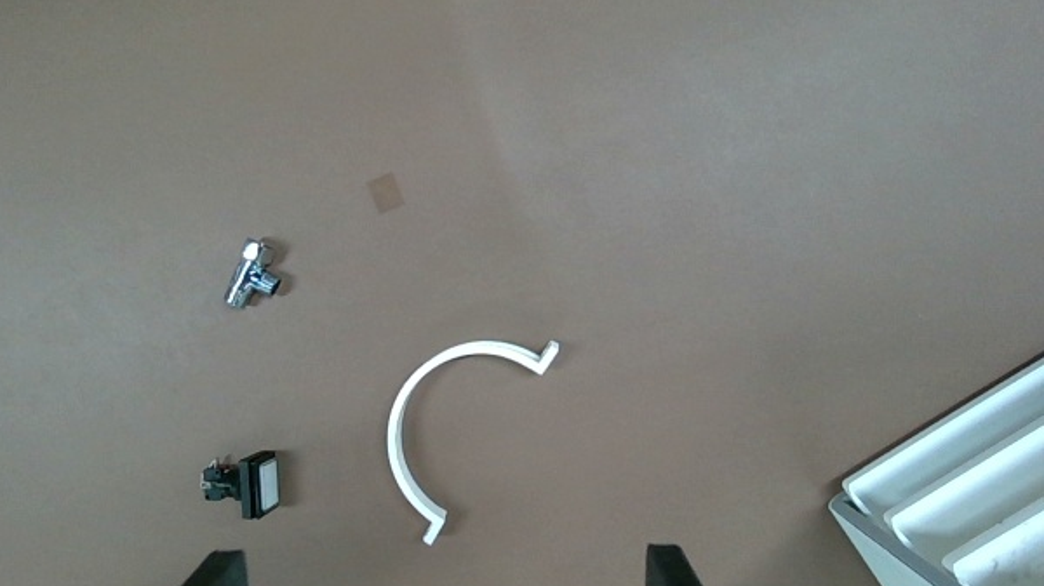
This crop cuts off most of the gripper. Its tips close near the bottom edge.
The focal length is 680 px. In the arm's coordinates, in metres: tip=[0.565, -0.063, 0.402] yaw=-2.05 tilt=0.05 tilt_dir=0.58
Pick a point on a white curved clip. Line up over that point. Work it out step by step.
White curved clip: at (512, 352)
Where the gripper would land: (504, 352)
Error right in the image ≈ 0.008 m
Error up in the image ≈ 0.001 m
Image right, in the arm's axes = (cos(yaw), sin(yaw)) = (cos(-2.05), sin(-2.05)) = (-0.461, -0.887)
Image up, in the arm's axes = (-sin(yaw), cos(yaw)) = (0.887, -0.461)
Move = error right · image right + error up · image up = 0.008 · (-0.461, -0.887) + 0.001 · (0.887, -0.461) = (-0.003, -0.008) m
New position = tip + move = (0.565, -0.063) + (-0.003, -0.008) = (0.562, -0.071) m
Length of the move = √((-0.003)² + (-0.008)²) = 0.009 m
Lined up before moving (within 0.02 m)? 0.009 < 0.02, so yes
